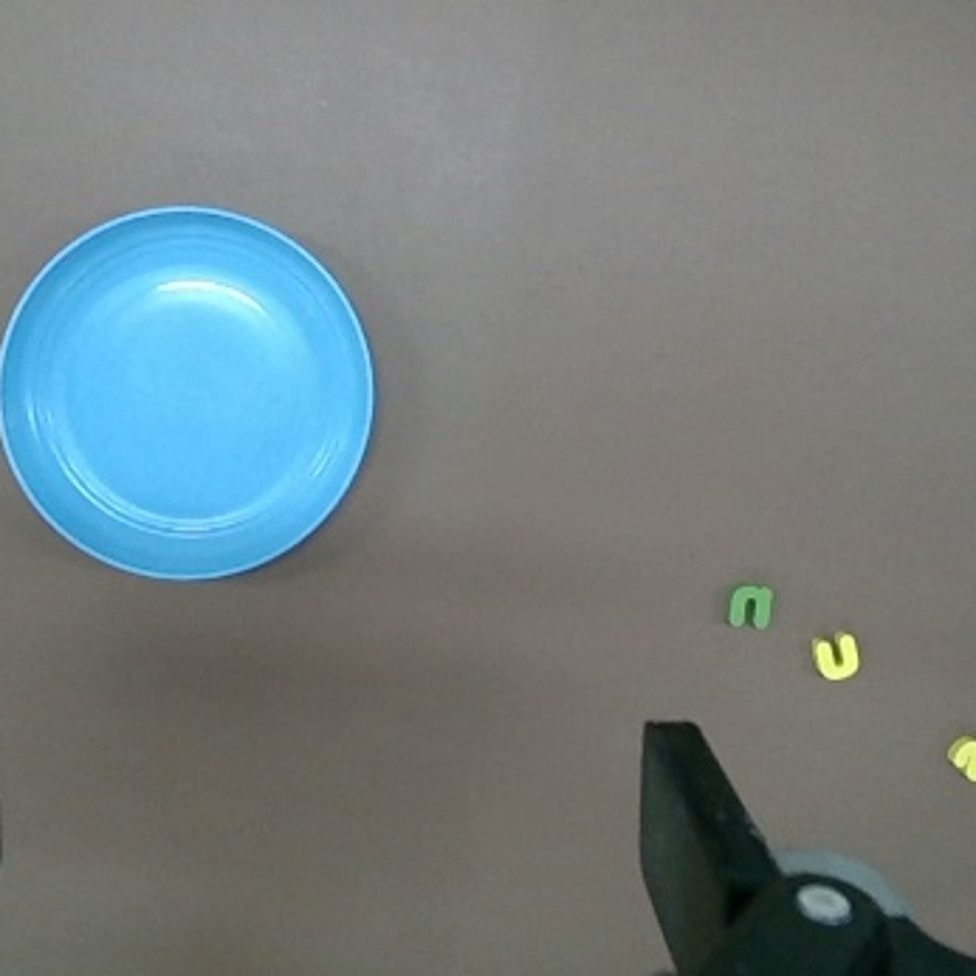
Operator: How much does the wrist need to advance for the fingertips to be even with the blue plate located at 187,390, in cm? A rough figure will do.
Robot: 43 centimeters
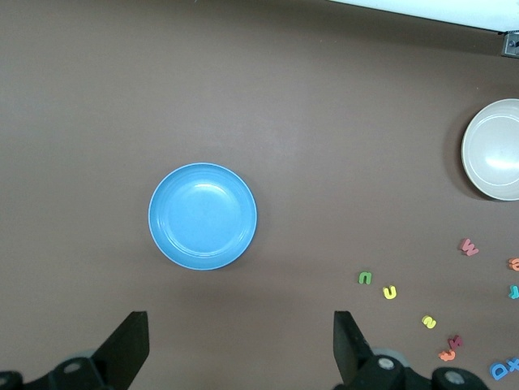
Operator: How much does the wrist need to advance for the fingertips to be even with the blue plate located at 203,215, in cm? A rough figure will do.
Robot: 43 centimeters
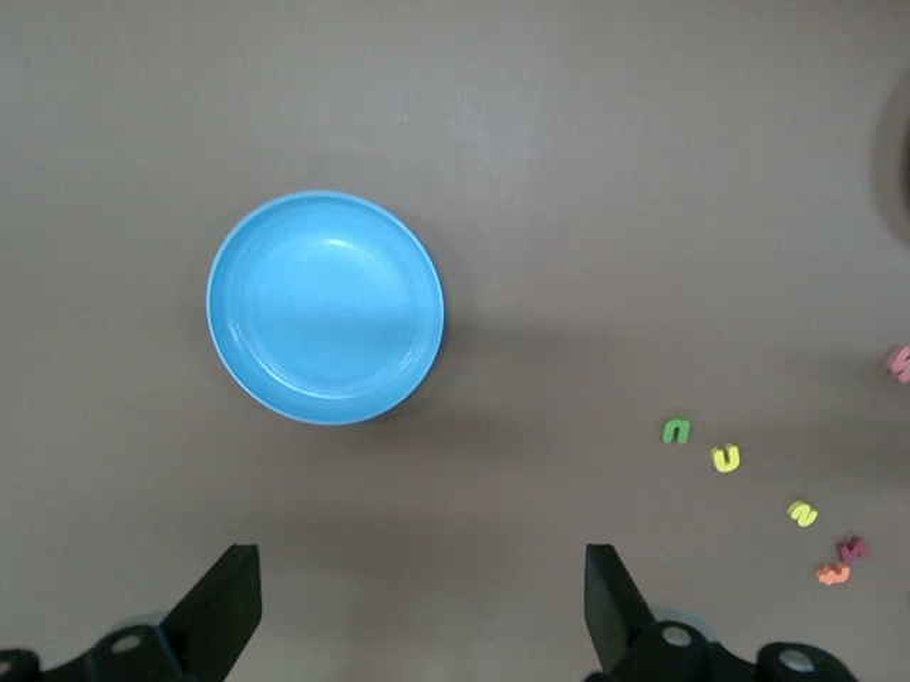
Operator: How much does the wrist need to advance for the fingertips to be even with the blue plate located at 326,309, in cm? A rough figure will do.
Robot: 32 centimeters
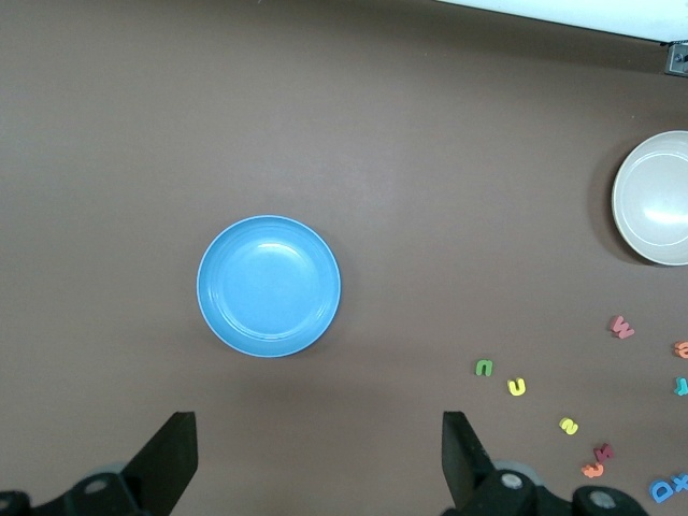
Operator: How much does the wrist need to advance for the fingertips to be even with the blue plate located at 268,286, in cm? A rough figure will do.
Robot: 43 centimeters
